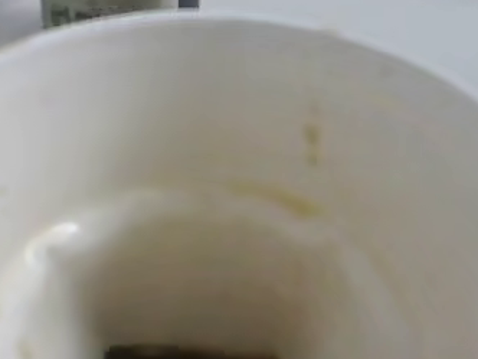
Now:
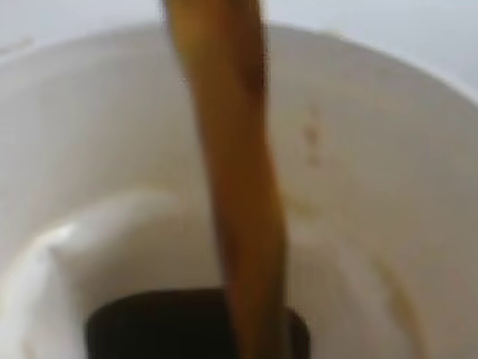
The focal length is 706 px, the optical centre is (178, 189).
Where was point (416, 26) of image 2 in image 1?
out of view
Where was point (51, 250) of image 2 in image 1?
moved
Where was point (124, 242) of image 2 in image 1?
moved
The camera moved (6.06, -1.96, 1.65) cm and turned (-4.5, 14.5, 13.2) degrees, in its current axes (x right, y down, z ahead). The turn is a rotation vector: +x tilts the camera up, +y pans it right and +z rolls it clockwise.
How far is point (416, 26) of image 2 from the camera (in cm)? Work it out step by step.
Match in image 1: out of view, so can't triangulate
Depth ≈ 40.8 cm
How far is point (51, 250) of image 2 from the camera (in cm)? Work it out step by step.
Match in image 1: it moved, so can't triangulate
Depth ≈ 9.4 cm
